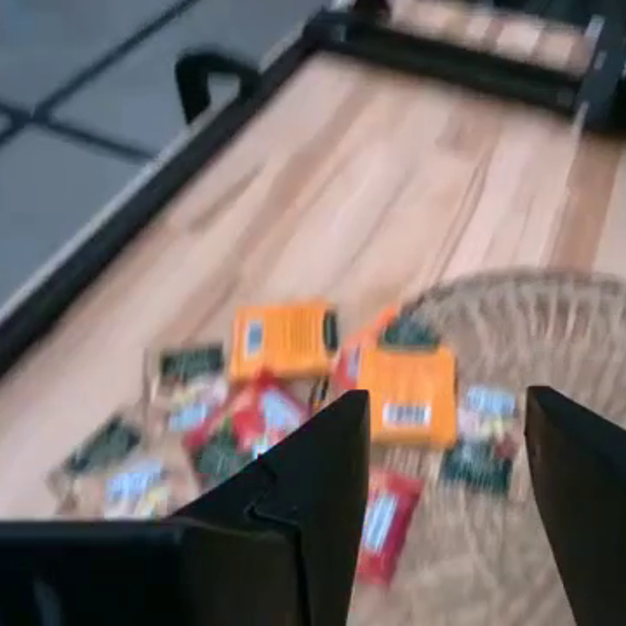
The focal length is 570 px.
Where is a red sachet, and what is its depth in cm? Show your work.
Position in the image: (393, 489)
Endpoints: (371, 581), (397, 475)
Apparent size = sqrt((397 - 371)^2 + (581 - 475)^2) = 109 px
Actual size: about 6.2 cm
Distance from the camera = focal length * actual size / apparent size = 570 * 6.2 / 109 = 32.4 cm
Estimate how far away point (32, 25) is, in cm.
220.7
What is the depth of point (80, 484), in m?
0.336
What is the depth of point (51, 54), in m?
2.091
